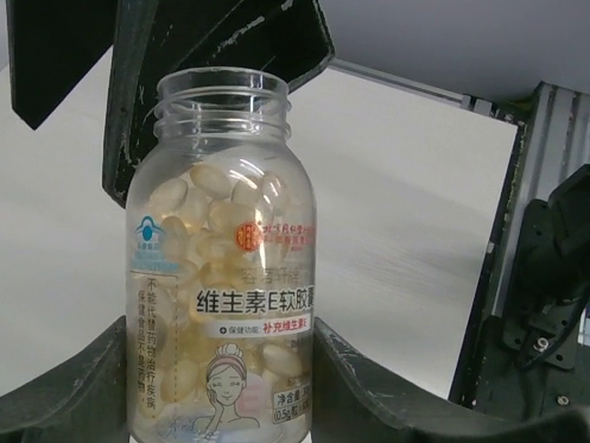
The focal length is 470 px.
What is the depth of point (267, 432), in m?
0.109
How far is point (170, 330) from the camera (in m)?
0.110
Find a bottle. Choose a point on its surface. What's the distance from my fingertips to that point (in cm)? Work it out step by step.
Where the fingertips would meet: pixel (223, 327), depth ≈ 14.9 cm
Bottle: pixel (221, 203), depth ≈ 10.9 cm
Ahead = object depth - fingertip depth = 10.9 - 14.9 = -4.0 cm
Right of the fingertips ≈ 0.0 cm
Down from the fingertips ≈ -3.4 cm
Straight-line distance = √(ahead² + right² + down²) = √((-4.0)² + 0.0² + (-3.4)²) = 5.2 cm
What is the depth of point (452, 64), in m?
0.669
